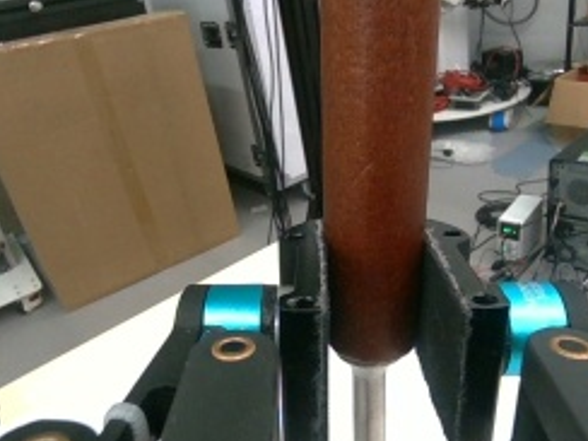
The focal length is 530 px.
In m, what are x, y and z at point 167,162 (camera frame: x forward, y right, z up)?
(1.990, -0.470, 0.214)

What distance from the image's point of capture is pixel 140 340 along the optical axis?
24.24 inches

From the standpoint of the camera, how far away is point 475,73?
9.786 ft

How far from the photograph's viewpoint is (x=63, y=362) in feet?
1.993

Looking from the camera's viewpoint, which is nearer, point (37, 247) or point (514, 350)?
point (514, 350)

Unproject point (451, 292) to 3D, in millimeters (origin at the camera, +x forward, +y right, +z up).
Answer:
(80, 25, -11)

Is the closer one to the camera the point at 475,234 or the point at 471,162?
the point at 475,234

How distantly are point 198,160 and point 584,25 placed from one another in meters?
2.281

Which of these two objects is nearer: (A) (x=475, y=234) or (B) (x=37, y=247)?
(B) (x=37, y=247)

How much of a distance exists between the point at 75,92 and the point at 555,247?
163.8 centimetres

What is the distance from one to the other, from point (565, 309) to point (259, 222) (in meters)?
2.244

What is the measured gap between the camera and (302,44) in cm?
136.1

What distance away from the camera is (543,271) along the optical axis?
169.3 cm

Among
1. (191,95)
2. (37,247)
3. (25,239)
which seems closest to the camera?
(37,247)

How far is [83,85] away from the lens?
1.752 metres

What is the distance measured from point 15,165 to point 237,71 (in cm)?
94.6

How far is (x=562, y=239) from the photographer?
5.355 ft

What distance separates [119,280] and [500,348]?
6.799ft

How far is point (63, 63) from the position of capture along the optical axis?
1702 mm

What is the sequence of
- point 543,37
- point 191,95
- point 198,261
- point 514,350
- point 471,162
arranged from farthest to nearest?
1. point 543,37
2. point 471,162
3. point 198,261
4. point 191,95
5. point 514,350

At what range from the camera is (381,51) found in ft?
0.267

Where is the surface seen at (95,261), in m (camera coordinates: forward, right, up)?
(1.947, -0.728, -0.152)

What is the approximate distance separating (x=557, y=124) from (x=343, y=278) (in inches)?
108.19
